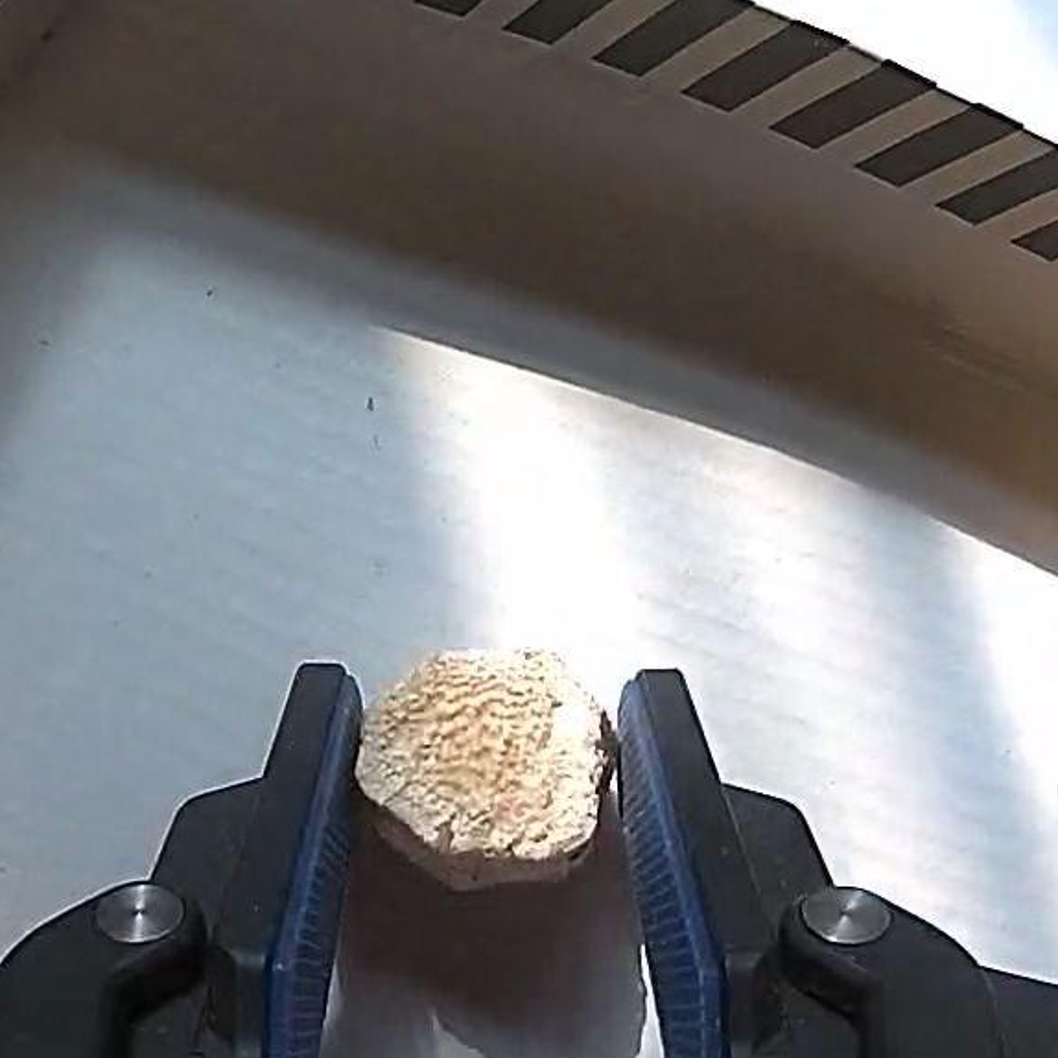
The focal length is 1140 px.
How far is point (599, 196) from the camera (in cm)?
15.5
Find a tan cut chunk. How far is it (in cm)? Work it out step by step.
Pixel: (481, 758)
Edge pixels: (482, 651), (482, 885)
Apparent size = 885 - 651 = 234 px
True size ≈ 2.4 cm
Distance from the camera = focal length × true size / apparent size = 1140 × 2.4 / 234 = 11.7 cm
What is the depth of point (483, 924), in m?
0.12
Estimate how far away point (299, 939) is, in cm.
7.9
